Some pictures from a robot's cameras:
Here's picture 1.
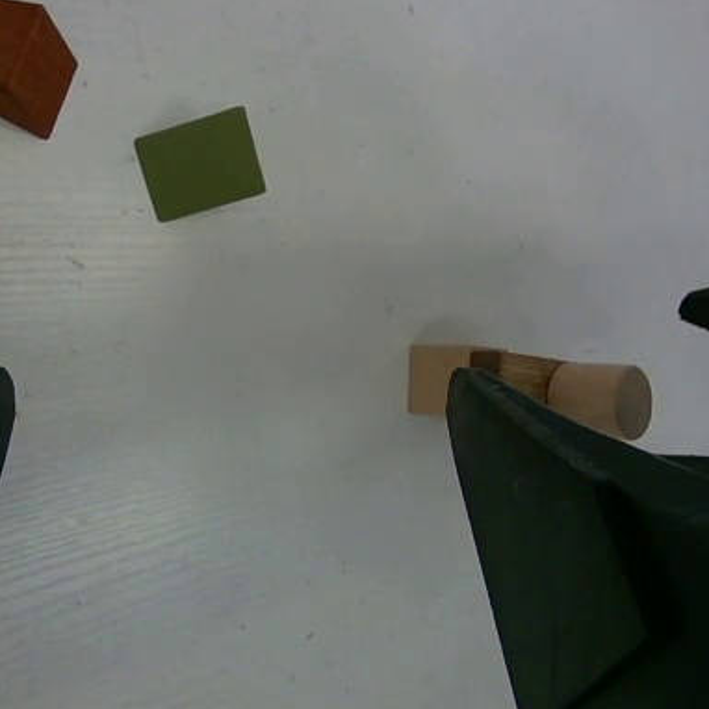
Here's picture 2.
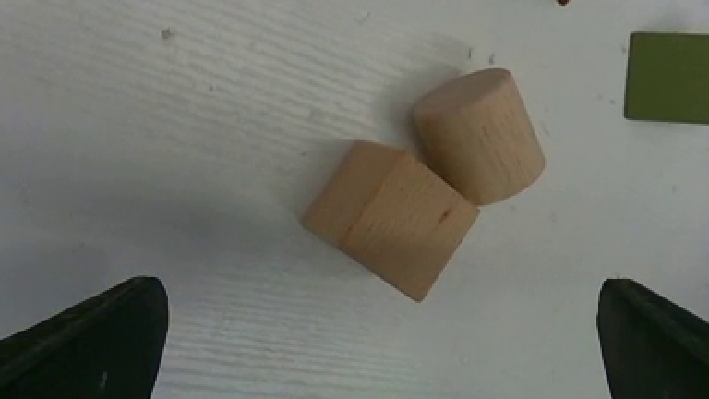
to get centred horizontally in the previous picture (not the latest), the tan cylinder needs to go left.
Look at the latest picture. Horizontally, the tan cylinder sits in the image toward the right.
